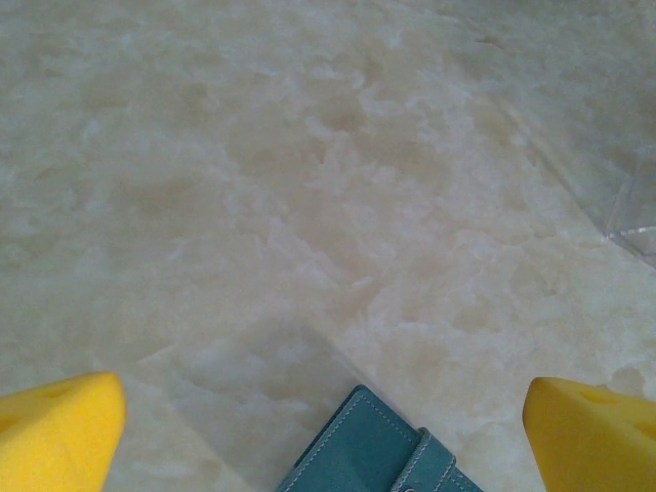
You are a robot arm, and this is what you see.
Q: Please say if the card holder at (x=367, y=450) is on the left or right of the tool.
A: Hmm, right.
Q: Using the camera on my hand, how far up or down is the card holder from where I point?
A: 116 millimeters down relative to the gripper axis.
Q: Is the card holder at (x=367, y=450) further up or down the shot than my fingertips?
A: In the shot, the card holder at (x=367, y=450) appears further down.
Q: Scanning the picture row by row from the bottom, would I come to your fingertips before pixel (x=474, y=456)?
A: No.
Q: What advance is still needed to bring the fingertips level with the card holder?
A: About 75 millimeters.
